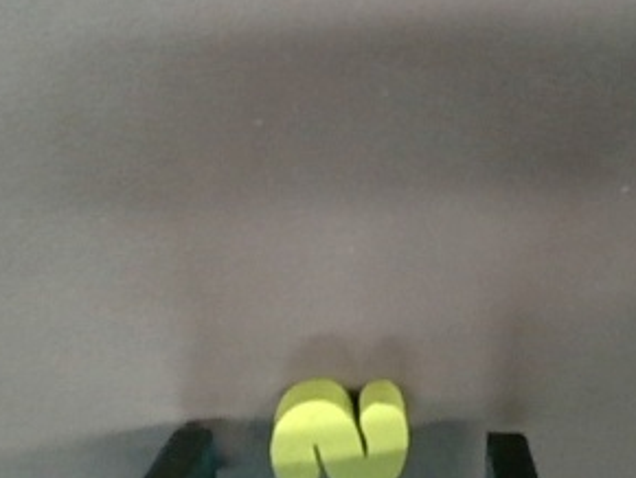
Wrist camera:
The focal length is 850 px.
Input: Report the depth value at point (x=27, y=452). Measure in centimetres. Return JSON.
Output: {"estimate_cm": 16}
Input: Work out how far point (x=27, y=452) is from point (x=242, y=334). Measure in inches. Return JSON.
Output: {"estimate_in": 2}
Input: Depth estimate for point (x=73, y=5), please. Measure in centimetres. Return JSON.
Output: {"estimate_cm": 13}
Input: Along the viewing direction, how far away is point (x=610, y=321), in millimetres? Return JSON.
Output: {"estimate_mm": 154}
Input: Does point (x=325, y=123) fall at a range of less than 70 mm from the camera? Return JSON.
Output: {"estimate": false}
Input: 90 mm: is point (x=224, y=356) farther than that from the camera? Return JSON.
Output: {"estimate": true}
